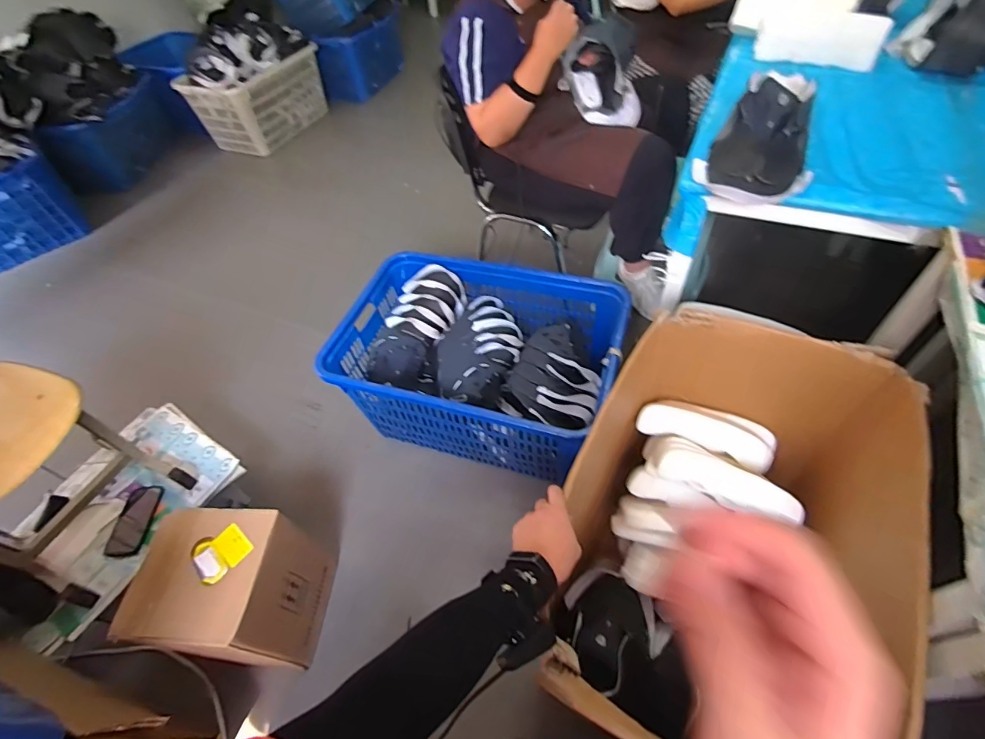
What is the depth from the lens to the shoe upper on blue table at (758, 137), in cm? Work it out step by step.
Edge pixels: (758, 73), (758, 204)
Actual span across the view ≈ 23.6 cm
Span in the image = 204 − 73 = 131 px
Focal length ≈ 460 px
Depth = focal length × actual span ÷ span in the image = 460 × 23.6 ÷ 131 = 82.9 cm
